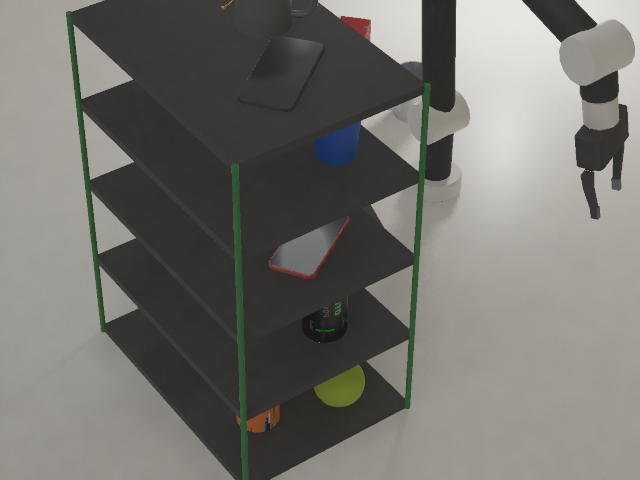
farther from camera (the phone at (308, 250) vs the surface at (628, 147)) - the surface at (628, 147)
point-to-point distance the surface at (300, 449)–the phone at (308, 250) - 0.32 m
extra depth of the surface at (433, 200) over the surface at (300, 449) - 0.46 m
